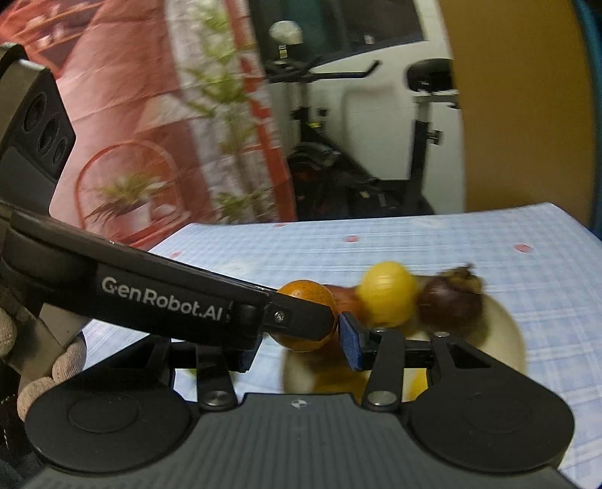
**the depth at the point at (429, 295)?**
Maybe 206 mm.

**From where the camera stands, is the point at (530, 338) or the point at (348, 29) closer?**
That's the point at (530, 338).

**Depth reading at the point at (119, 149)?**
It's about 783 mm away.

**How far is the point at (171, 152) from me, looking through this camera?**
Roughly 919 mm.

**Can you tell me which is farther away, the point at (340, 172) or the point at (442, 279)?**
The point at (340, 172) is further.

